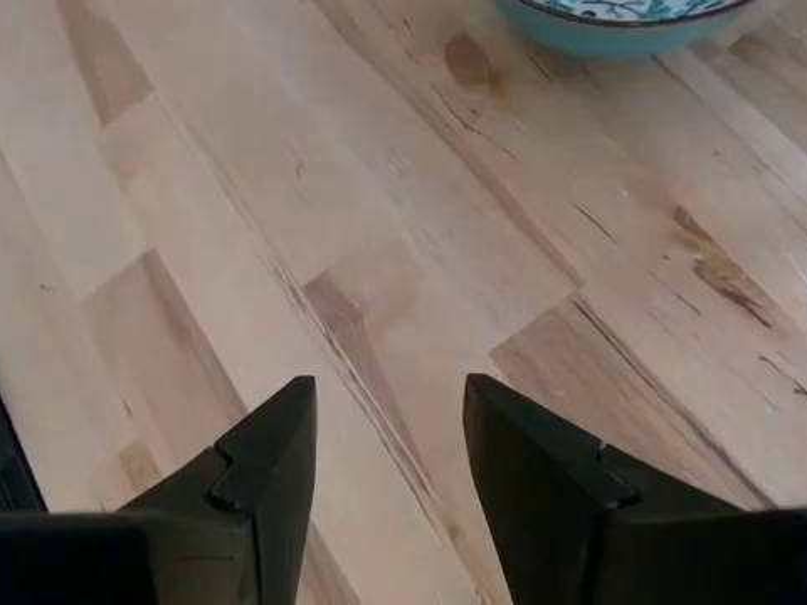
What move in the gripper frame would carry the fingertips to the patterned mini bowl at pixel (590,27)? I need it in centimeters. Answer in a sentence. Go 6.4 cm right, 7.6 cm up and 8.6 cm forward.
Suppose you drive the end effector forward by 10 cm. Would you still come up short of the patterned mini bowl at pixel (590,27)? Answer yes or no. No.
